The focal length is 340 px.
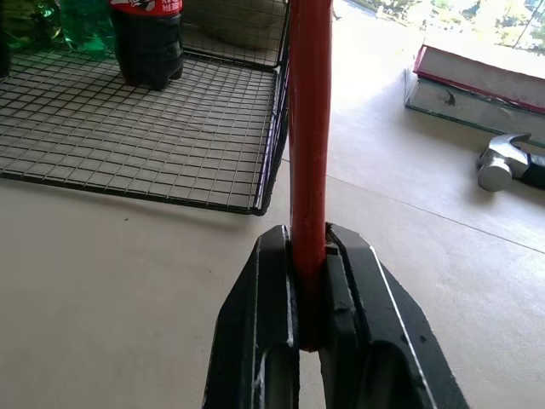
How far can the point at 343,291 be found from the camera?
6.4 cm

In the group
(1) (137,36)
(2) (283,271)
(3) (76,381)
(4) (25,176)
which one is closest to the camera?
(2) (283,271)

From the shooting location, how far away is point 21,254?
0.164 m

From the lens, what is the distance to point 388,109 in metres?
0.386

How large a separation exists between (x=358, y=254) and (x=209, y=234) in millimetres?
133

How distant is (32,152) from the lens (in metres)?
0.220

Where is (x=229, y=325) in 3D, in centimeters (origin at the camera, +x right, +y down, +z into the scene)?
(-0.7, 2.3, 6.2)

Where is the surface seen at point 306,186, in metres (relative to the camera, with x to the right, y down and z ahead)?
(0.008, -0.003, 0.067)

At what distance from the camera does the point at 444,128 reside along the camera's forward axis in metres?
0.370

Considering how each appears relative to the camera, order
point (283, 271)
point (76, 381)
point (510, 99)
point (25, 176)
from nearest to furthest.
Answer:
point (283, 271), point (76, 381), point (25, 176), point (510, 99)

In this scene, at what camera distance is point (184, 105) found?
11.96 inches

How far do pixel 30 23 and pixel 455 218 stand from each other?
0.409 metres

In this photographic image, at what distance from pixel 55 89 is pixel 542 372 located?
385 millimetres

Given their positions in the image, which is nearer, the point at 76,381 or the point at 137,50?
the point at 76,381

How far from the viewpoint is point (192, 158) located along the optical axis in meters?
0.246

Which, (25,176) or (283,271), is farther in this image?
(25,176)

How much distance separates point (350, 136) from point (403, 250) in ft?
0.462

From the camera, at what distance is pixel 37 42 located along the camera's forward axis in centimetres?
32.3

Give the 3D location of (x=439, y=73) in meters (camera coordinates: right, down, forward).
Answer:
(0.193, -0.145, 0.371)

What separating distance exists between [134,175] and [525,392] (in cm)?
24.2

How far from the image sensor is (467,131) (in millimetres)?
373

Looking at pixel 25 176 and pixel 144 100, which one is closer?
pixel 25 176

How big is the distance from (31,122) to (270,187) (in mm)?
187
